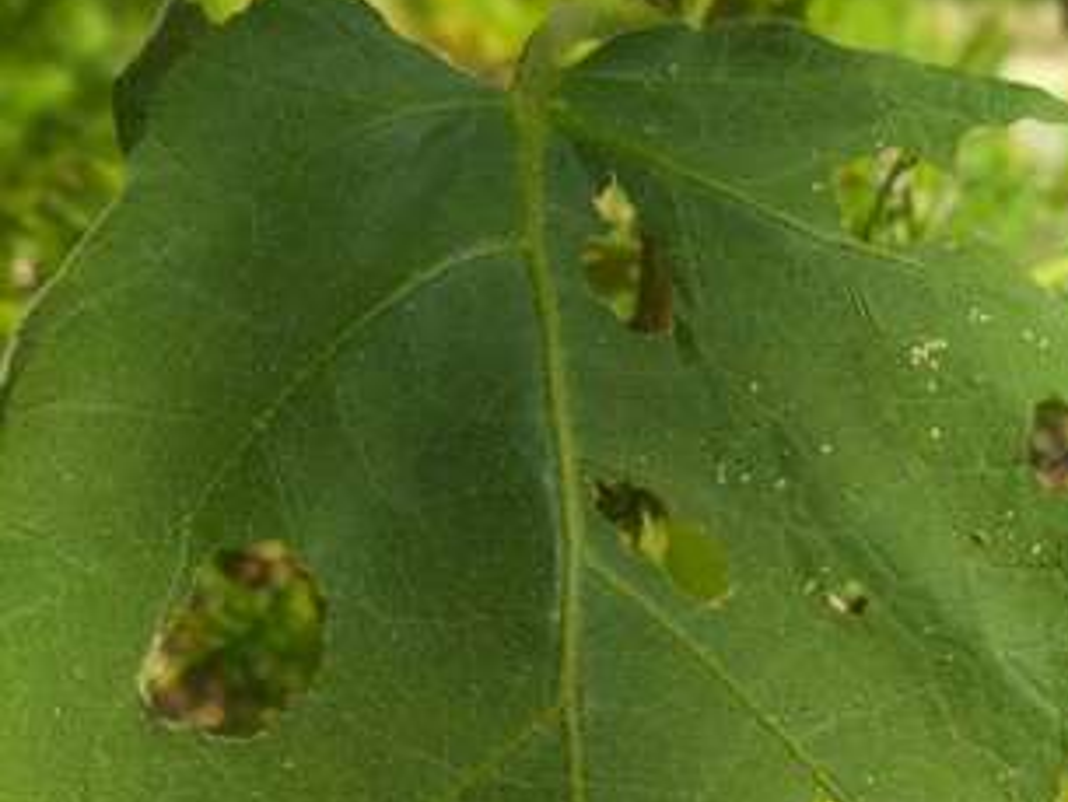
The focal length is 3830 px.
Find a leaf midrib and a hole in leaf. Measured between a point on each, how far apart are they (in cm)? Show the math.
Leaf midrib: at (569, 674), depth ≈ 34.7 cm
Hole in leaf: at (236, 642), depth ≈ 42.0 cm
Difference in the image plane ≈ 3.9 cm
Depth difference = 42.0 − 34.7 = 7.3 cm
Straight-line distance = √(difference in the image plane² + depth difference²) = √(3.9² + 7.3²) = 8.3 cm
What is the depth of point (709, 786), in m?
0.350
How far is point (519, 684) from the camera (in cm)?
34.5
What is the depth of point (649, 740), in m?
0.348
